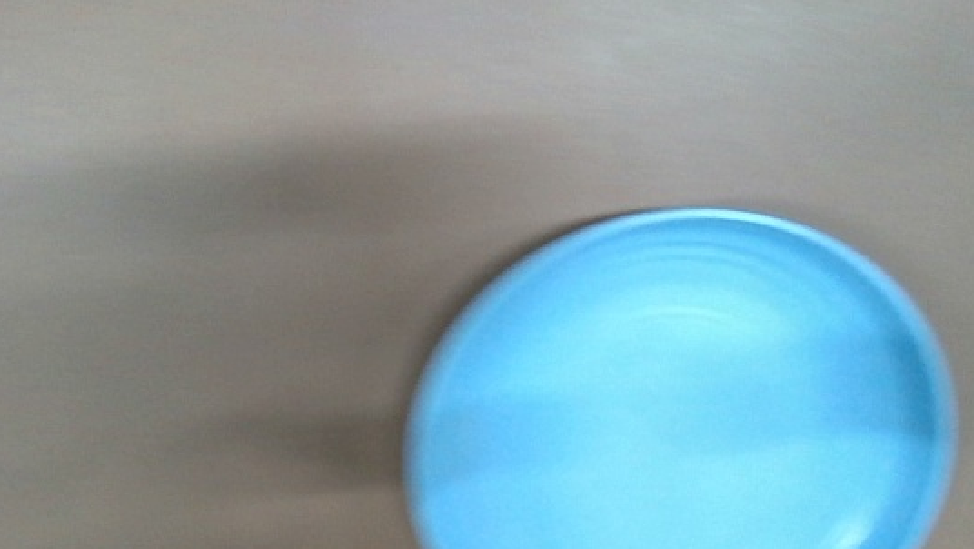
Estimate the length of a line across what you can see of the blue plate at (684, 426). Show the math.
Physical size ≈ 20.0 cm
Opposite edges: (407, 445), (953, 445)
Size in the image = 953 - 407 = 546 px
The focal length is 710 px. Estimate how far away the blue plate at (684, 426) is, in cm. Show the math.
Distance = focal length * physical size / size in the image = 710 * 20.0 / 546 = 26.0 cm
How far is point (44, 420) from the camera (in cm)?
28.3
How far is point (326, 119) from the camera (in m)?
0.244
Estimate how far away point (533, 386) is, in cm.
27.0
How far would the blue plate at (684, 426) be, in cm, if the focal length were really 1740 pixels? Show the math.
Distance = focal length * physical size / size in the image = 1740 * 20.0 / 546 = 63.7 cm
